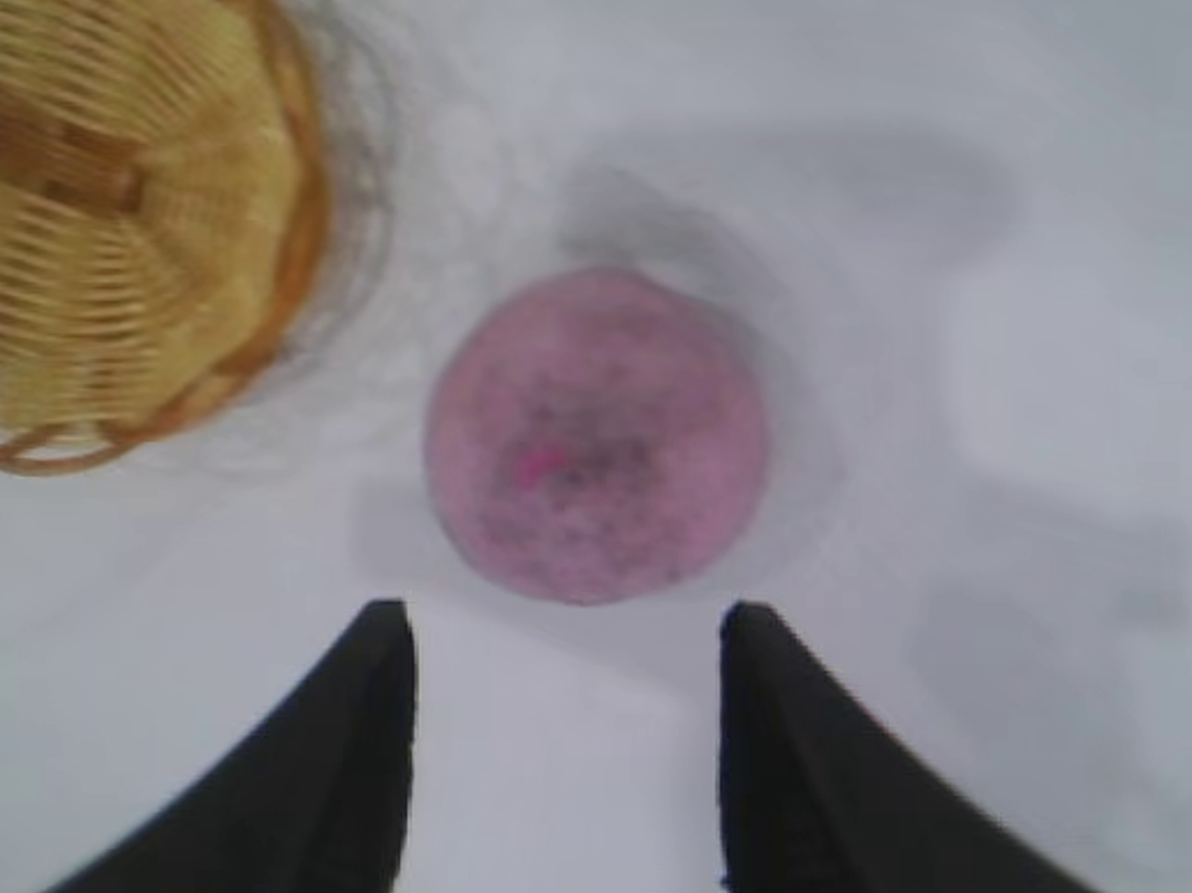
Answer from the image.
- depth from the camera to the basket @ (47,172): 243 millimetres
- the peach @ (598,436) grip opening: 61 millimetres
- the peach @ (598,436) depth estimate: 190 millimetres
